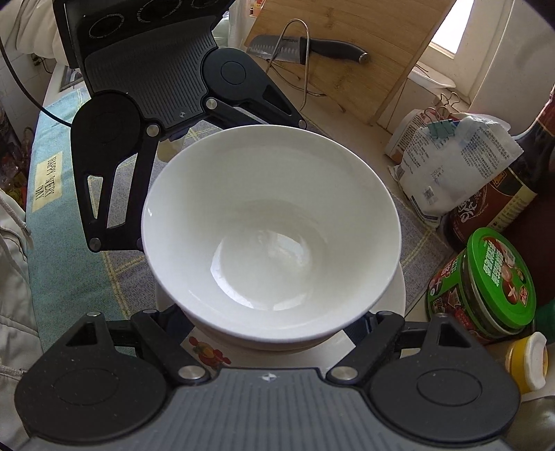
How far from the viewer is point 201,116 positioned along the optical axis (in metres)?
0.140

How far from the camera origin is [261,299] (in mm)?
121

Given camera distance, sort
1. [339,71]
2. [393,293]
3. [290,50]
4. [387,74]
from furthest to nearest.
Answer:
1. [290,50]
2. [339,71]
3. [387,74]
4. [393,293]

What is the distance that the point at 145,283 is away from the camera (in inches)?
7.68

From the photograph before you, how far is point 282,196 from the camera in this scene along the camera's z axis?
5.66 inches

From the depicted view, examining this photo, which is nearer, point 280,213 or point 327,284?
point 327,284

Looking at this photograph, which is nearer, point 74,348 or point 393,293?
point 74,348

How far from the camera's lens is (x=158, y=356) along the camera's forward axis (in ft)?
0.195

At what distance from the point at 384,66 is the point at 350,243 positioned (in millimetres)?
264

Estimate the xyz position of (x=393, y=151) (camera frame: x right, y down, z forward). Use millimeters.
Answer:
(171, -112, 319)

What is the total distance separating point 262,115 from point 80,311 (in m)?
0.214

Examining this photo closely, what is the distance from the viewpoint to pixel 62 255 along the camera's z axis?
19.7 cm

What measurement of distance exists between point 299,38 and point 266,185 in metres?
0.324

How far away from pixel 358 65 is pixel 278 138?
0.813 ft

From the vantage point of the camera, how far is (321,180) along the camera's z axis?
5.25 inches

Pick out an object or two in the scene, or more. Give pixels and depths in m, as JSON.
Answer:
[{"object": "knife", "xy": [333, 52], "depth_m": 0.279}]

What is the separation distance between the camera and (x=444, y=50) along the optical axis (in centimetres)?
30.0

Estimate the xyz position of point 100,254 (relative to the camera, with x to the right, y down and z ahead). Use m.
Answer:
(-0.157, 0.020, 0.203)
